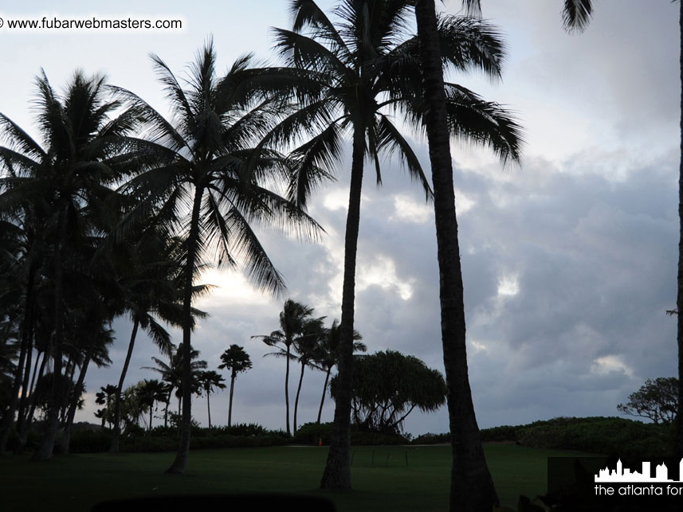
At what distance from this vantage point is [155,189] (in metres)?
20.1

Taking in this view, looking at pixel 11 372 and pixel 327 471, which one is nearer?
pixel 327 471

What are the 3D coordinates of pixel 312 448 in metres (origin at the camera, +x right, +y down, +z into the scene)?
(-1.86, 12.20, 40.31)

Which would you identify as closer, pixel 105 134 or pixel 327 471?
pixel 327 471

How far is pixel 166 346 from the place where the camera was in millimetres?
37936

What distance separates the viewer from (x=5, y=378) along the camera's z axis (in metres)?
60.1

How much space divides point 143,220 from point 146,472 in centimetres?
834

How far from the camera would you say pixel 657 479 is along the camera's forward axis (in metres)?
5.89

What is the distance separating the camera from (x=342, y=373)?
16.3m

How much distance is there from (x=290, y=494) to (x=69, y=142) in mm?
26898

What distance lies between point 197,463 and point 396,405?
74.1ft

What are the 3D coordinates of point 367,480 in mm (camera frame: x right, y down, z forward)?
(761, 6682, 18909)

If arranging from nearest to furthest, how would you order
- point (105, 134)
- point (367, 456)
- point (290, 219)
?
point (290, 219)
point (105, 134)
point (367, 456)

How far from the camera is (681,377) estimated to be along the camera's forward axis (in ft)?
28.6

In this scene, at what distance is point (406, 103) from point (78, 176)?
1611 cm

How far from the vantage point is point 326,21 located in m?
18.0

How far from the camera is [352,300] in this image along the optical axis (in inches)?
653

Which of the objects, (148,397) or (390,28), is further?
(148,397)

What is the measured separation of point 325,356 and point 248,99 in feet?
133

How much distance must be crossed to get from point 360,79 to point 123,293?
1969cm

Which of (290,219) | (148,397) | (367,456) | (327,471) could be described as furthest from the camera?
(148,397)

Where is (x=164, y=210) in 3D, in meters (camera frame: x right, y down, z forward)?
(-6.06, -1.56, 21.98)

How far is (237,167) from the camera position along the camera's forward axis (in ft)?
68.5
